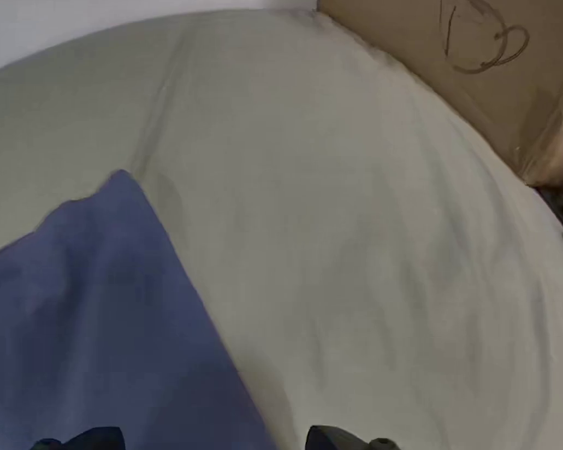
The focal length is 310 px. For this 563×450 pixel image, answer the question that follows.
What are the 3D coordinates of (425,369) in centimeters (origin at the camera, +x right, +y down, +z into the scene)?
(7.6, 6.6, 13.5)

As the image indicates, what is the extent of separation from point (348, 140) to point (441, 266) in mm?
121

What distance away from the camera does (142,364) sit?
0.111 metres

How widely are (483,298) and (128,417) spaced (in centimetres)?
20.6

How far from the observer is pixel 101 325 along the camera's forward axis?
0.376 ft

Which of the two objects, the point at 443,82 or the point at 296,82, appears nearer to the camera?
the point at 296,82

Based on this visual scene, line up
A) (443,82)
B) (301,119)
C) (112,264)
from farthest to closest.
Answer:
(443,82) > (301,119) > (112,264)

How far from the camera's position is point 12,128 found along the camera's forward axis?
0.245 m

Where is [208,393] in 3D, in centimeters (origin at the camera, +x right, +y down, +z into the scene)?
(-2.7, 6.6, 10.7)

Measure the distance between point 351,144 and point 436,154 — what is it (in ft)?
0.274

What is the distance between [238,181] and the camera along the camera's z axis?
199 millimetres

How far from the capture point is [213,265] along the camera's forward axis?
15.6 cm

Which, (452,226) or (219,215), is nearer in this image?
(219,215)

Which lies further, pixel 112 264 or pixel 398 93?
pixel 398 93

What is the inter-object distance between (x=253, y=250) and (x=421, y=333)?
0.100 metres

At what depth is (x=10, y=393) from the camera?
0.286 feet

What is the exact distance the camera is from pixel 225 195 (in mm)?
190

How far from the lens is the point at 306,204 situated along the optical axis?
19.3 centimetres

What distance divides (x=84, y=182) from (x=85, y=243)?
0.072 meters

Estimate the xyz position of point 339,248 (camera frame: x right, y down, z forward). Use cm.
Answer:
(3.3, 1.2, 17.4)

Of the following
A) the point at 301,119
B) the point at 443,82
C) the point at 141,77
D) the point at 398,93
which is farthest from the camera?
the point at 443,82

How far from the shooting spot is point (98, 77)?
314 mm

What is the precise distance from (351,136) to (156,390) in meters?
0.231
